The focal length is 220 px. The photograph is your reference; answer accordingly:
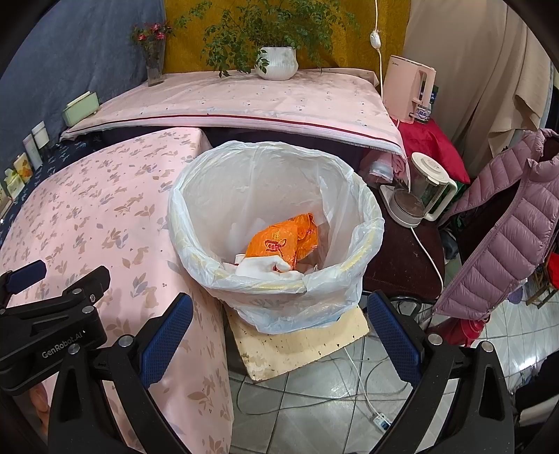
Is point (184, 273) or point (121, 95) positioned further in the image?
point (121, 95)

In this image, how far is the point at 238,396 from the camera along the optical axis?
66.6cm

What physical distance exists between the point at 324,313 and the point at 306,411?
72.9 cm

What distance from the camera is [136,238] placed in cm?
22.0

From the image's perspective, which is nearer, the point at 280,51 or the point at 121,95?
the point at 280,51

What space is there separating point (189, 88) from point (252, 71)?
0.943 feet

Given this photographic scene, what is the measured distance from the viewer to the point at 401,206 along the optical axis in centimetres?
60.0

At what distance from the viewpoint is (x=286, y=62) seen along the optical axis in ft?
1.93

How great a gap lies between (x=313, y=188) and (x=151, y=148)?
33.9 cm

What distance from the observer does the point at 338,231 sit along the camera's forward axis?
0.31 metres

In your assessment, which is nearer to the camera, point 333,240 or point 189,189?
point 189,189

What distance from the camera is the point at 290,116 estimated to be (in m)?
0.38

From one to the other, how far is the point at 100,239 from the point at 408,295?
0.67 metres

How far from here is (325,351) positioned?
0.37 metres

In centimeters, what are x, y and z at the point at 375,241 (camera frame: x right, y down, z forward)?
(9.8, 0.7, 21.0)

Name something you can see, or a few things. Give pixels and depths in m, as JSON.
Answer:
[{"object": "orange wrapper", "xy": [282, 241], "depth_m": 0.354}, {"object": "stained board", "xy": [300, 345], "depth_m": 0.374}]

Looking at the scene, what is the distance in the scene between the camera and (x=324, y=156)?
306mm

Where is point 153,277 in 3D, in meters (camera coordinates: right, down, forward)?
(-0.127, 0.043, 0.188)
